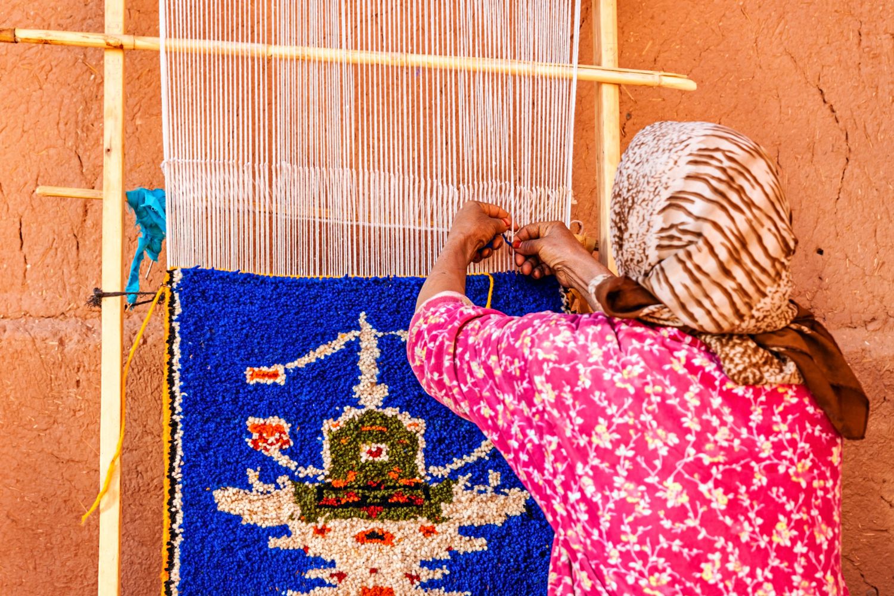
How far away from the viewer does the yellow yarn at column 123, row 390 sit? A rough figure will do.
5 feet.

